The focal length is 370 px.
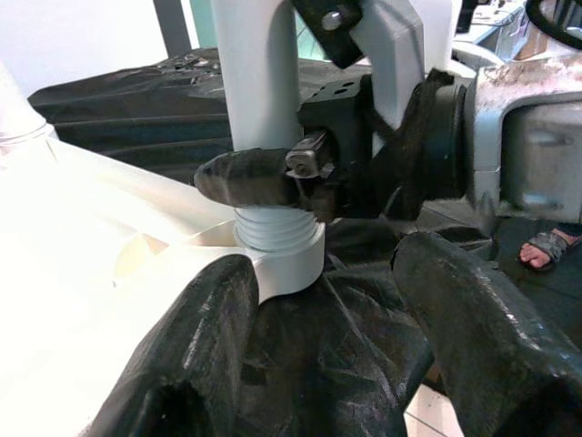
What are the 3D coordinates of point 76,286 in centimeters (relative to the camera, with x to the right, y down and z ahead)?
(-13.0, 3.9, 21.8)

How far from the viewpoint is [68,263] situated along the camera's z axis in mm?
236

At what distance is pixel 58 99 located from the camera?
0.478 m

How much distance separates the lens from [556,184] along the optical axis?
121 millimetres

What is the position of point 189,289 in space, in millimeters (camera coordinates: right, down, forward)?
(-22, 15, 78)

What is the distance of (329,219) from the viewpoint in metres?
0.160

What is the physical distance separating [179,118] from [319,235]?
256 mm

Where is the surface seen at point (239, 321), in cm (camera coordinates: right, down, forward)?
(-1.3, 2.3, 8.3)

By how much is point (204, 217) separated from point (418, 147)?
154mm

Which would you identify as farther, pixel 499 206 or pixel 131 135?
pixel 131 135

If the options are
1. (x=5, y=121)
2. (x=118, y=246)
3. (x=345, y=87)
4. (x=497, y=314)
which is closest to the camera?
(x=497, y=314)

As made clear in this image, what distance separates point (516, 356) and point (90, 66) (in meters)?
0.693

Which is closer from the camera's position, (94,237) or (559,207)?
(559,207)

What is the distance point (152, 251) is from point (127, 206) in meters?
0.056

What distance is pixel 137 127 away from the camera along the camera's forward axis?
0.398 metres

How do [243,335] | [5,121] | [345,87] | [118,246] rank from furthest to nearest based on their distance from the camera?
[5,121], [118,246], [345,87], [243,335]

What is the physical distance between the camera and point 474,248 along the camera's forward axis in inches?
8.97

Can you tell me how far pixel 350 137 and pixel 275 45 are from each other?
5.7 cm

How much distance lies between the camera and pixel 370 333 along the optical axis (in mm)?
192

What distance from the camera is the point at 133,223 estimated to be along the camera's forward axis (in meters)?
0.253

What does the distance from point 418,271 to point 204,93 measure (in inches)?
16.95

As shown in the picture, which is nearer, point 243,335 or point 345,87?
point 243,335

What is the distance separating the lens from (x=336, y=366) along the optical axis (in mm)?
179
